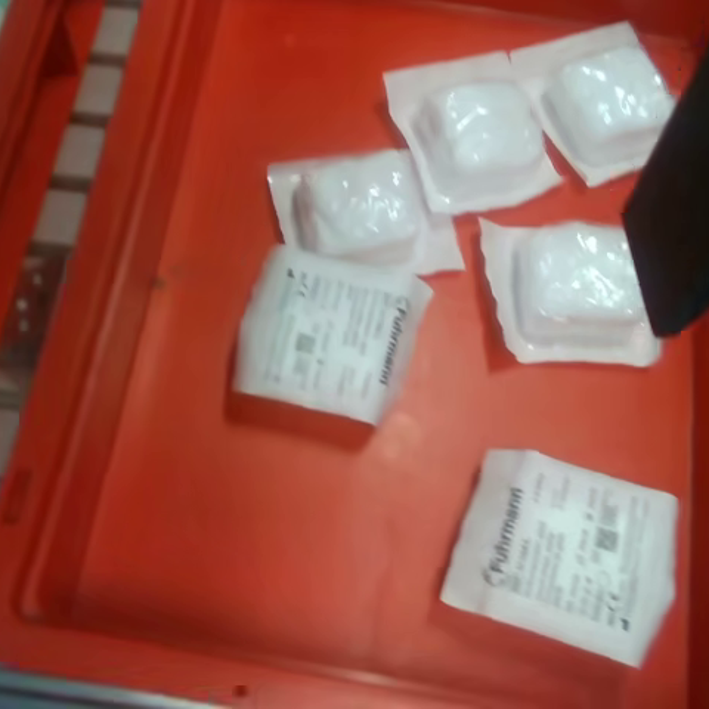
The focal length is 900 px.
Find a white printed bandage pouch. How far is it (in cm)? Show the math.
Location: (566, 547)
Opposite edges: (543, 635), (596, 473)
Apparent size = √((596 − 543)² + (635 − 473)²) = 170 px
Actual size ≈ 6.9 cm
Depth = focal length × actual size ÷ apparent size = 900 × 6.9 ÷ 170 = 36.5 cm
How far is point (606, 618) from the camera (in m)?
0.35
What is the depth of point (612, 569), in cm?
35.9
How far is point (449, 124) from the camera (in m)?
0.43
